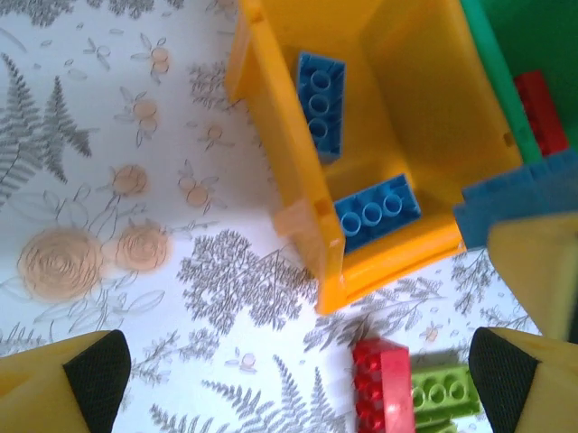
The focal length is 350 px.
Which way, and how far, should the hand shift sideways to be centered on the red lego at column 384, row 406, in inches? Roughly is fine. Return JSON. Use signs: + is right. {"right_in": 2}
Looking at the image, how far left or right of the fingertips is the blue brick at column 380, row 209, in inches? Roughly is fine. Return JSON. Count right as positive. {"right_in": 2}
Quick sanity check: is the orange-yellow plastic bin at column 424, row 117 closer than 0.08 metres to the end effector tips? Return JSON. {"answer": false}
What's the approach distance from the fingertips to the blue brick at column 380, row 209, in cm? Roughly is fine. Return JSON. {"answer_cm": 13}
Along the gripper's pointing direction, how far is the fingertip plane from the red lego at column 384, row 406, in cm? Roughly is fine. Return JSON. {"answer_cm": 6}
